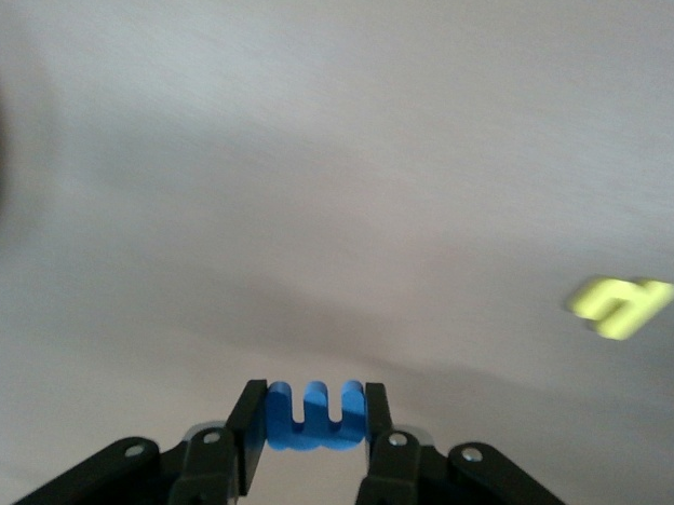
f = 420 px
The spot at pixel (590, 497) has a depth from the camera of 212 mm.
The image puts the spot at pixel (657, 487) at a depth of 204 mm.
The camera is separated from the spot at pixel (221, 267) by 227 mm.
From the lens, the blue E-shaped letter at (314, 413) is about 149 mm away.
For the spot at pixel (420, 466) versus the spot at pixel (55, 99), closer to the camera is the spot at pixel (420, 466).
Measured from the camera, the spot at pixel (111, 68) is 219 mm away.
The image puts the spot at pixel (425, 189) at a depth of 200 mm.
